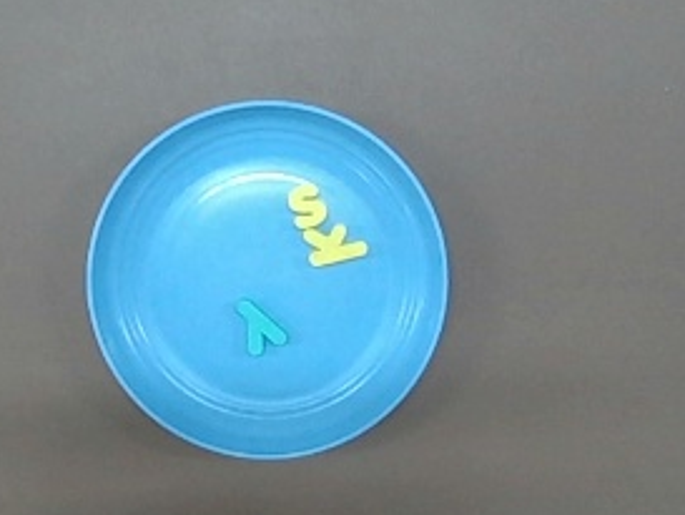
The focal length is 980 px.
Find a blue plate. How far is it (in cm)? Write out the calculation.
Location: (267, 272)
Opposite edges: (141, 152), (394, 406)
Size in the image = sqrt((394 - 141)**2 + (406 - 152)**2) = 359 px
Real size ~ 19.6 cm
Depth = focal length * real size / size in the image = 980 * 19.6 / 359 = 53.5 cm
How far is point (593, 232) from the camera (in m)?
0.551
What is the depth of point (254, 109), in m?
0.519
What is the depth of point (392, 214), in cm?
53.6
